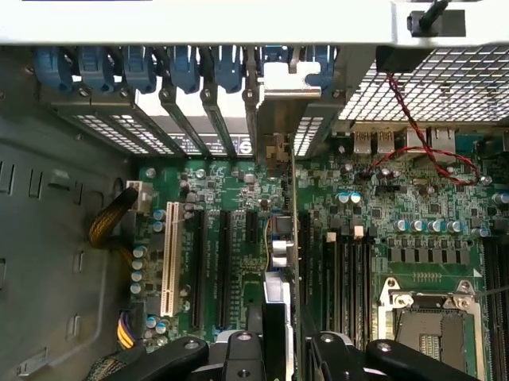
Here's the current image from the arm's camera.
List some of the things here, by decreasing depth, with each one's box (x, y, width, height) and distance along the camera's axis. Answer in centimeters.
- black expansion slot: [245, 210, 14, 34], 24.9 cm
- black expansion slot: [216, 210, 15, 119], 24.9 cm
- black expansion slot: [297, 211, 14, 93], 24.5 cm
- black expansion slot: [190, 210, 18, 119], 24.5 cm
- black memory slot: [359, 239, 13, 109], 24.0 cm
- black memory slot: [346, 237, 15, 109], 23.9 cm
- black memory slot: [321, 236, 15, 95], 23.9 cm
- black memory slot: [331, 235, 17, 98], 23.9 cm
- black expansion slot: [322, 234, 50, 116], 23.9 cm
- green motherboard: [132, 153, 375, 227], 23.8 cm
- black expansion slot: [483, 238, 26, 143], 23.7 cm
- white expansion slot: [161, 202, 22, 115], 23.2 cm
- black cable bundle: [88, 187, 50, 61], 18.6 cm
- blue plastic clip: [34, 47, 39, 45], 13.9 cm
- blue plastic clip: [79, 46, 36, 47], 13.8 cm
- blue plastic clip: [260, 45, 33, 30], 13.8 cm
- blue plastic clip: [123, 46, 34, 48], 13.8 cm
- blue plastic clip: [212, 45, 31, 49], 13.7 cm
- blue plastic clip: [168, 45, 32, 49], 13.6 cm
- blue plastic clip: [306, 45, 30, 45], 13.2 cm

